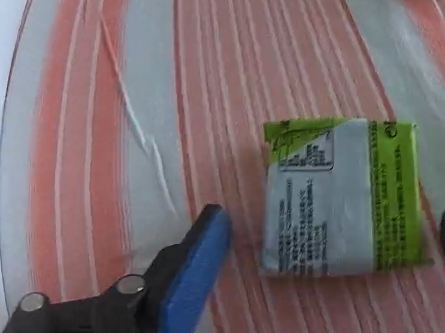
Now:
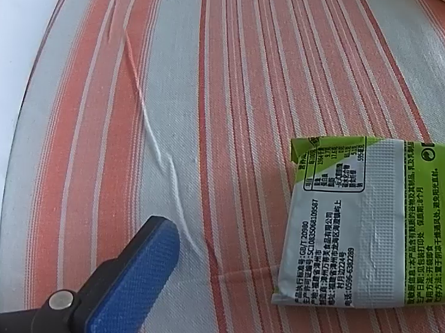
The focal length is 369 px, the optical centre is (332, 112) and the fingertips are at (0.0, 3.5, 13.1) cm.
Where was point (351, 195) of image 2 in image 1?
[321, 173]
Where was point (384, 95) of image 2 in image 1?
[351, 74]
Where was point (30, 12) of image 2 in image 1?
[6, 0]
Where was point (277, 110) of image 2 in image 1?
[251, 91]
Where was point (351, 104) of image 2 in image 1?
[319, 83]
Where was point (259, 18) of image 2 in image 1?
out of view
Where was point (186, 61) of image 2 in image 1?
[162, 43]
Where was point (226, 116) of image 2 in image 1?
[203, 97]
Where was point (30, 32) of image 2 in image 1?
[8, 20]
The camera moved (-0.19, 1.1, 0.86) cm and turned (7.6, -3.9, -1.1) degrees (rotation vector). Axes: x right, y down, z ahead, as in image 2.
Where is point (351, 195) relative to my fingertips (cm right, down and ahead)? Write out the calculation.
In image 1: (321, 173)
Lens distortion: small
Corrected for the turn = (321, 173) rotated by (-7.6, 3.9, 1.1) degrees = (345, 225)
Shift in y = 225 − 195 = 30 px
Pixels from centre = 225 − 112 = 113 px
Depth = (focal length × move down − pixels from centre × move ahead) / shift = (369 × 1.1 − 113 × 0.86) / 30 = (405.9 − 97.18) / 30 = 308.72 / 30 = 10.3 cm
Right of the camera = (x − centre x) × depth / focal length = (351 − 332) × 10.3 / 369 = 0.5 cm
Down from the camera = (y − centre y) × depth / focal length = (195 − 112) × 10.3 / 369 = 2.3 cm
Offset = (right, down, depth) − fingertips = (0.5, 2.3, 10.3) − (0.0, 3.5, 13.1) = (0.5, -1.2, -2.8) cm
Between the fingers? no
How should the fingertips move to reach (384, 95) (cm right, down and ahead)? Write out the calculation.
In image 1: (351, 74)
Lens distortion: small
Corrected for the turn = (351, 74) rotated by (-7.6, 3.9, 1.1) degrees = (376, 124)
Shift in y = 124 − 95 = 29 px
Pixels from centre = 124 − 112 = 12 px
Depth = (focal length × move down − pixels from centre × move ahead) / shift = (369 × 1.1 − 12 × 0.86) / 29 = (405.9 − 10.32) / 29 = 395.58 / 29 = 13.6 cm
Right of the camera = (x − centre x) × depth / focal length = (384 − 332) × 13.6 / 369 = 1.9 cm
Down from the camera = (y − centre y) × depth / focal length = (95 − 112) × 13.6 / 369 = -0.6 cm
Offset = (right, down, depth) − fingertips = (1.9, -0.6, 13.6) − (0.0, 3.5, 13.1) = (1.9, -4.1, 0.5) cm
Between the fingers? no
